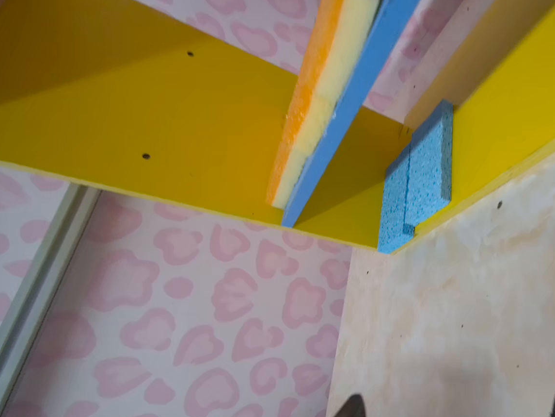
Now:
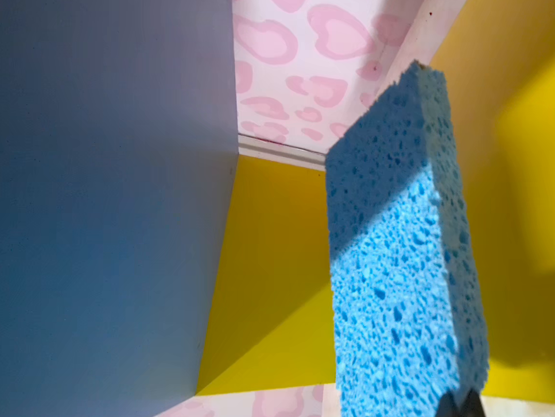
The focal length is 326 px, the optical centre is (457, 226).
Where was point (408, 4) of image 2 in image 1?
[449, 4]
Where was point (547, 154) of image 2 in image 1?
[532, 60]
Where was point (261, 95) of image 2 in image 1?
hidden
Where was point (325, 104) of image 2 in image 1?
hidden
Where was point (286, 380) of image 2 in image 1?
[346, 236]
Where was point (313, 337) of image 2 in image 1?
[364, 215]
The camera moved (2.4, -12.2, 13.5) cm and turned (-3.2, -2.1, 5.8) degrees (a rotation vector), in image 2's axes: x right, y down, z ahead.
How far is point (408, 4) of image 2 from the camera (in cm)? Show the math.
Match in image 1: (449, 4)
Lens distortion: small, but non-square pixels can throw off triangulation
Depth by eye ≈ 34.4 cm
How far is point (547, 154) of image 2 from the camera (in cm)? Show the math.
Match in image 1: (532, 60)
Lens distortion: small, but non-square pixels can throw off triangulation
Depth by eye ≈ 12.1 cm
